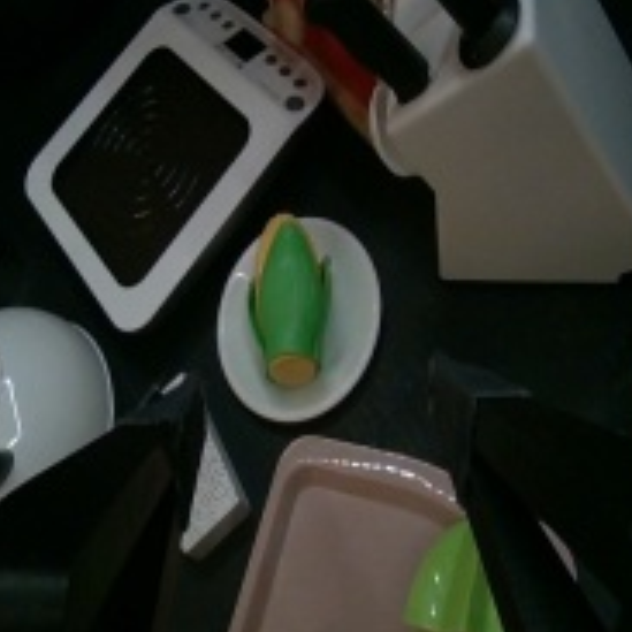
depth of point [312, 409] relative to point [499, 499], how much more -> 182 mm
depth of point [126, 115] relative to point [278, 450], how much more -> 82 mm
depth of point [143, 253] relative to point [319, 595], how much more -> 67 mm
